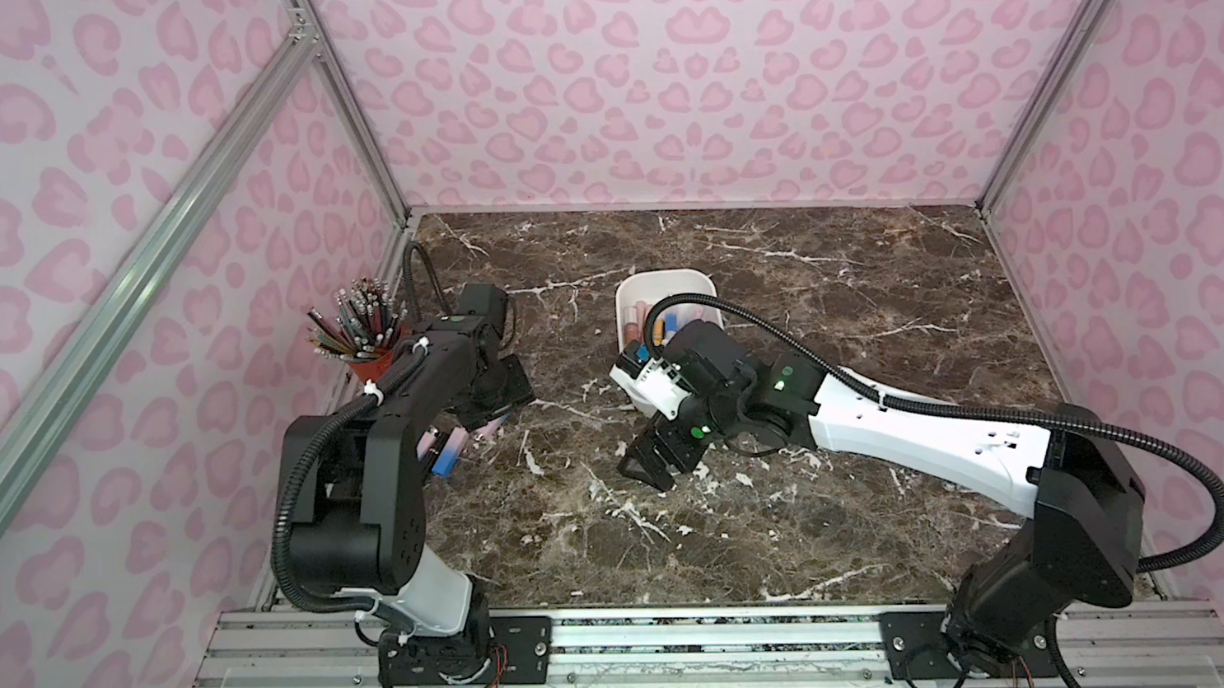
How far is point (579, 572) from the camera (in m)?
0.81
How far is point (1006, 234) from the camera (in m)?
1.24
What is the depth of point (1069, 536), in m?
0.43
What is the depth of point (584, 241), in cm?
119.1
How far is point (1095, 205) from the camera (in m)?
0.99
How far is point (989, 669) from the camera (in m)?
0.65
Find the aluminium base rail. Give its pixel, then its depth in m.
(608, 663), 0.748 m
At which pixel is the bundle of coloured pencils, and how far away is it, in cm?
(364, 310), 86.9 cm
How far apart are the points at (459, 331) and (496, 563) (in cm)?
36.5
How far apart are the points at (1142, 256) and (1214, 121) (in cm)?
20.7
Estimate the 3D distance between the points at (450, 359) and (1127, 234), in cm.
97.1
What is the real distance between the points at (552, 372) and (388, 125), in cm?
54.7
